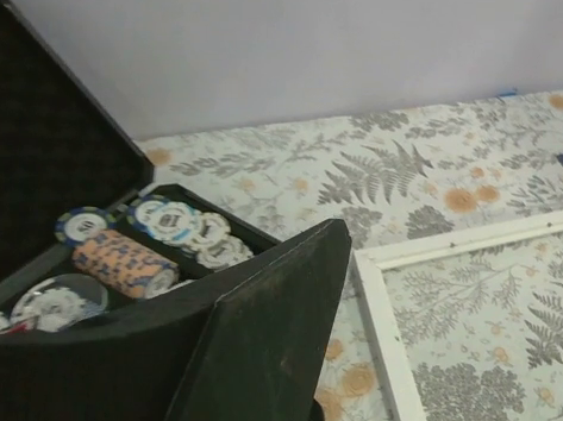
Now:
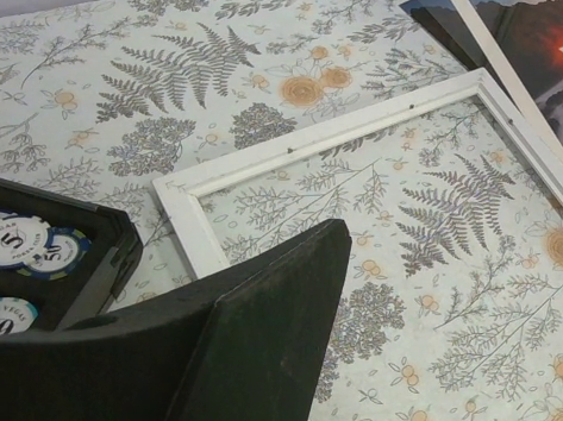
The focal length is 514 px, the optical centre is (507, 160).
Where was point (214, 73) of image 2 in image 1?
[399, 178]
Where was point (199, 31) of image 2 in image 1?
[392, 146]
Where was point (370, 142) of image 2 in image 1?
[510, 249]
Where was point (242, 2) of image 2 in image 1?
[424, 128]
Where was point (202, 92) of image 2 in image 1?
[389, 191]
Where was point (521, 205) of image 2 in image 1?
out of view
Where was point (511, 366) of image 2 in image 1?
out of view
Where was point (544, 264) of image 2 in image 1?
out of view
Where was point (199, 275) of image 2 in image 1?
[373, 332]
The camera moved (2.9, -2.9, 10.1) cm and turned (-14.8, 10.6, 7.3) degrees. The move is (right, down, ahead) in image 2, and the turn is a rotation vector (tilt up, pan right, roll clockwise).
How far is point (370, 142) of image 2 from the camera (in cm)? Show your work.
In image 1: (510, 249)
Lens distortion: small
Without the rotation = (510, 249) rotated by (14.8, -10.6, -7.3) degrees = (417, 121)
Parallax in x = 417 - 370 = 47 px
Pixels from centre = 417 - 507 = -90 px
Depth = (focal length * move right - pixels from centre * move ahead) / parallax = (514 * 2.9 - (-90) * 10.1) / 47 = (1490.6 - (-909)) / 47 = 2399.6 / 47 = 51.1 cm
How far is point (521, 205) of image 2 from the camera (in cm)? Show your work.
In image 1: out of view, so can't triangulate
Estimated depth ~ 53.6 cm
